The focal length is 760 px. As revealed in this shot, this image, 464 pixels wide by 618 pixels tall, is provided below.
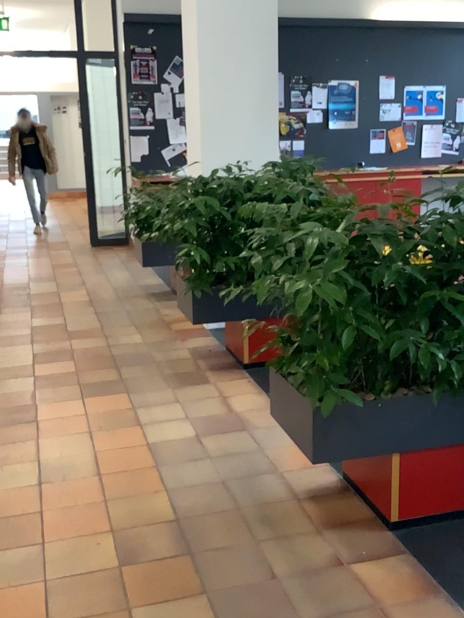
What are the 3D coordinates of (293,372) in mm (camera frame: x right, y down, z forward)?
(219, 225, 2693)

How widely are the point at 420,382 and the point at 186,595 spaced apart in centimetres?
112

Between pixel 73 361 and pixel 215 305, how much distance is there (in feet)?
3.15

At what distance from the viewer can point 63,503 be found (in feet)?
10.2

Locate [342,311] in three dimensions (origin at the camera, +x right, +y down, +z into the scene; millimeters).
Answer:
(377, 10, 2558)

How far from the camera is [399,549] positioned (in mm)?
2714

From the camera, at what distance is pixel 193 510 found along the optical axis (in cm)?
302

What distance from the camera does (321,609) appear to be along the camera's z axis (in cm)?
239

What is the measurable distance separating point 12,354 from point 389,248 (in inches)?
121

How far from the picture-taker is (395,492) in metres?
2.89

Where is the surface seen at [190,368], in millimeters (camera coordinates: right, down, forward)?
(-254, 366, 4661)

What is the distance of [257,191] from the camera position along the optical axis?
3.10m

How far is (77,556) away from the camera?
2.73 metres

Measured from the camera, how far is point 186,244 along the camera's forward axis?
4.62 m

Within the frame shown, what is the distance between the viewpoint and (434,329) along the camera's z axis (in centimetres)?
281
